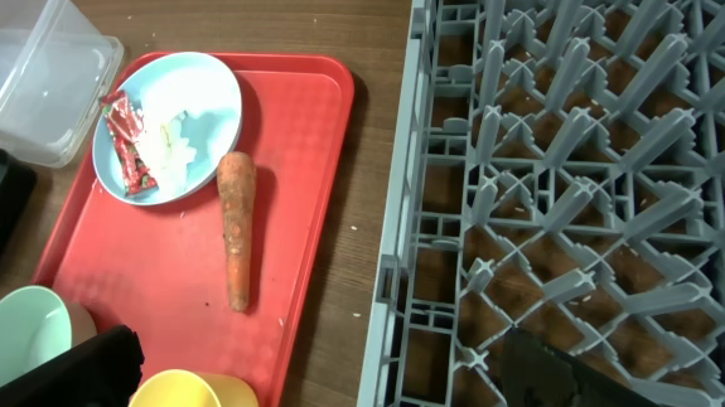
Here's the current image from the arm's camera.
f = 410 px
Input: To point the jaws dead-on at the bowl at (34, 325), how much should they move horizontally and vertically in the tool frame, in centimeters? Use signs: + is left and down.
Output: [28.9, 21.9]
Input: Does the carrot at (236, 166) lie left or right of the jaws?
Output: left
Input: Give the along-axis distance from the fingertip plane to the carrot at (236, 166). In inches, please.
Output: 11.1
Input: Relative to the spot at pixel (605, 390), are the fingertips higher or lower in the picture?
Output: higher
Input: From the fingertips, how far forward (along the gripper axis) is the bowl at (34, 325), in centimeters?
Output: 24.6
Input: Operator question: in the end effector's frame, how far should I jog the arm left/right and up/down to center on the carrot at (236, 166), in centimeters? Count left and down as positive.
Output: [7.6, 6.0]
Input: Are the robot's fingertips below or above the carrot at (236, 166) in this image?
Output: below
